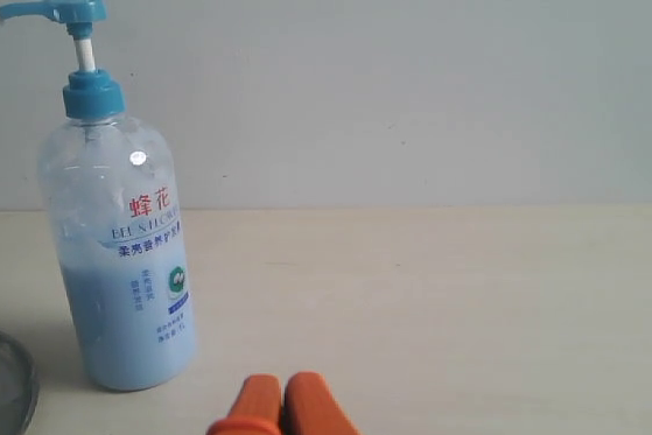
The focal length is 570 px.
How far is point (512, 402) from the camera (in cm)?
39.2
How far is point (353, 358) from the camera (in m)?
0.439
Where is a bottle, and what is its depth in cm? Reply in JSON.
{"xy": [106, 175], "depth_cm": 34.1}
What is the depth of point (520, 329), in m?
0.463
